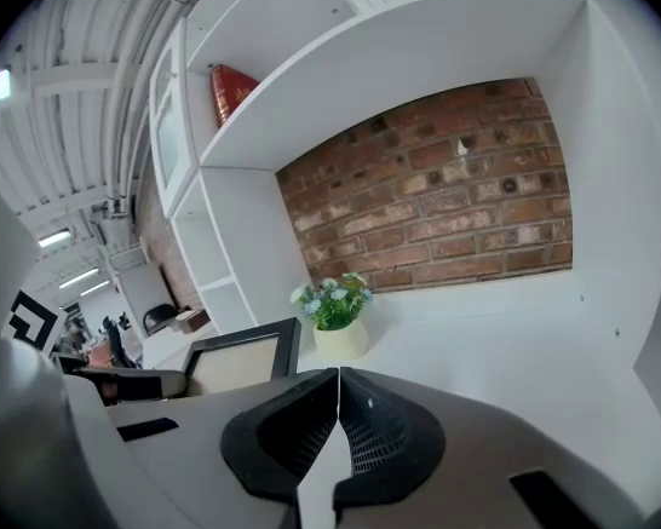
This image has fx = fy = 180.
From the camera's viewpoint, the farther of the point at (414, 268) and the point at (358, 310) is the point at (414, 268).
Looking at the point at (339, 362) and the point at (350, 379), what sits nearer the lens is the point at (350, 379).
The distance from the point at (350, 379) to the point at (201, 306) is 179 centimeters.
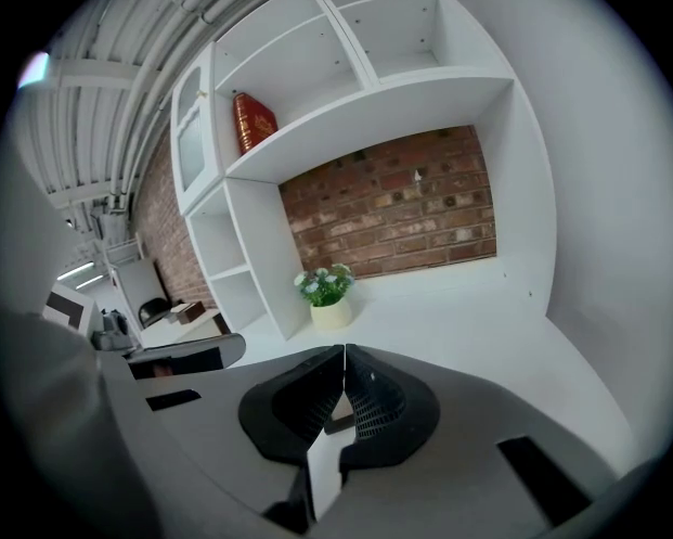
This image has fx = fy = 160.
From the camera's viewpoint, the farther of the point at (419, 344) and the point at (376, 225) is the point at (376, 225).
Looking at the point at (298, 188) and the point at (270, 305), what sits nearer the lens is the point at (270, 305).
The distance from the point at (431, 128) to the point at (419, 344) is 58 centimeters.
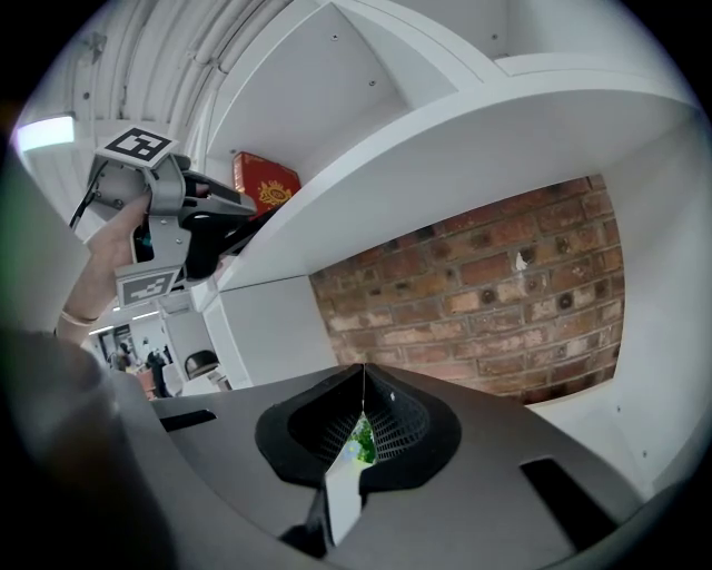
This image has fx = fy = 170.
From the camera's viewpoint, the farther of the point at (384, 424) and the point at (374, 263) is the point at (374, 263).
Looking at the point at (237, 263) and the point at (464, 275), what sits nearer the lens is the point at (237, 263).
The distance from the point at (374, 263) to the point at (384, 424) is 37 centimeters.
